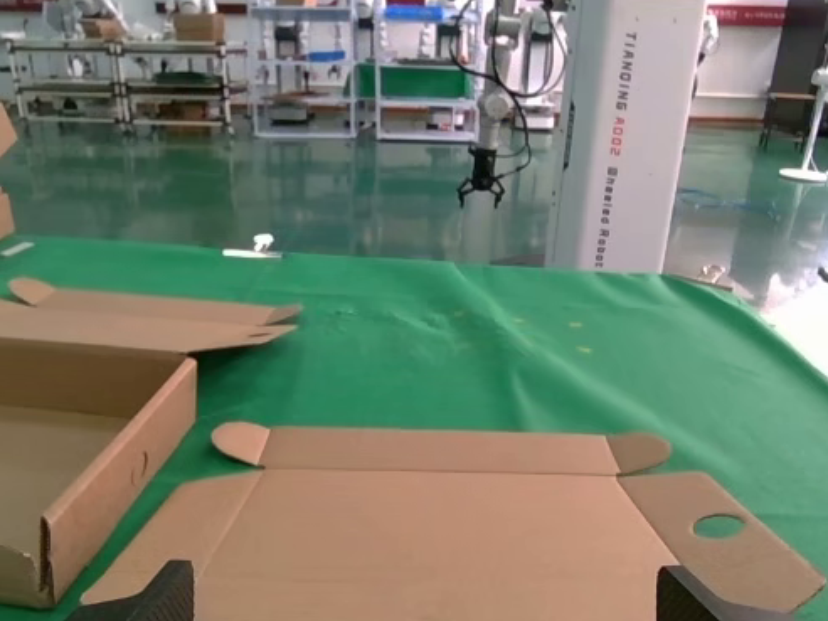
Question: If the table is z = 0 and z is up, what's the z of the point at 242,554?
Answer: It's 0.6 inches up.

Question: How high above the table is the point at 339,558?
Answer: Its height is 0.7 inches.

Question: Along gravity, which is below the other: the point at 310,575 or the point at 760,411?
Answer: The point at 760,411 is lower.

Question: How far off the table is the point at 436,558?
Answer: Its height is 0.8 inches.

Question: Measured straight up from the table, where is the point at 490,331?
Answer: Its height is 0.0 inches.

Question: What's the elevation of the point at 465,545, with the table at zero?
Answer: Its height is 0.6 inches.

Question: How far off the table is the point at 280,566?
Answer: Its height is 0.8 inches.

